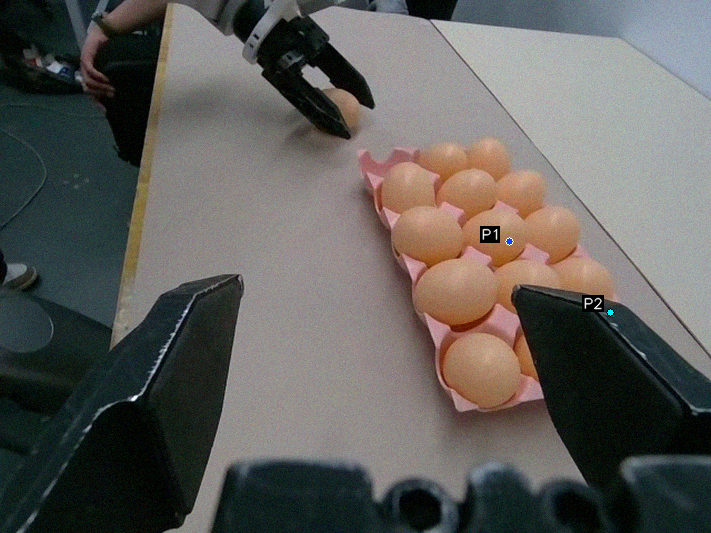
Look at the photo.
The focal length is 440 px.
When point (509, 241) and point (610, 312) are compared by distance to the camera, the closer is point (610, 312).
